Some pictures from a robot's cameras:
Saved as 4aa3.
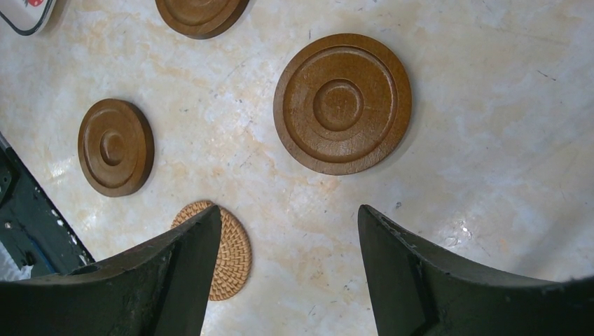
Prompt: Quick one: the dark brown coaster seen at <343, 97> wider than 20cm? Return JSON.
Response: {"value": false}

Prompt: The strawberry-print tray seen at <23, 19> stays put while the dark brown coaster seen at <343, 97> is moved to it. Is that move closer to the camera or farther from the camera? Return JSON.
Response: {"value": "farther"}

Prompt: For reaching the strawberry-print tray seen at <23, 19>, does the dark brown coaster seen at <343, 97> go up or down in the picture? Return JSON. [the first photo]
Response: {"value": "up"}

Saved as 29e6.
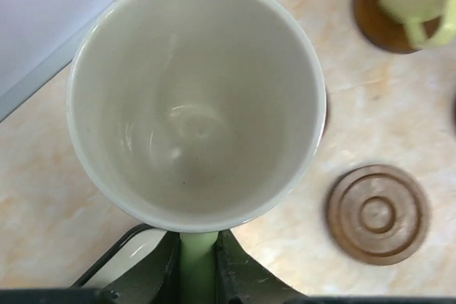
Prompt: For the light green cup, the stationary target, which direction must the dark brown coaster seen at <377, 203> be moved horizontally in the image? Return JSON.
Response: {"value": "left"}

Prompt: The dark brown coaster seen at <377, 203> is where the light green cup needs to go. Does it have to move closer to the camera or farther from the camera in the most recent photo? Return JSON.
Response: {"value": "farther"}

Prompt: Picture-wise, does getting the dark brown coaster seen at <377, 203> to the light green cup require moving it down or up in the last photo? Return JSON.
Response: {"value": "up"}

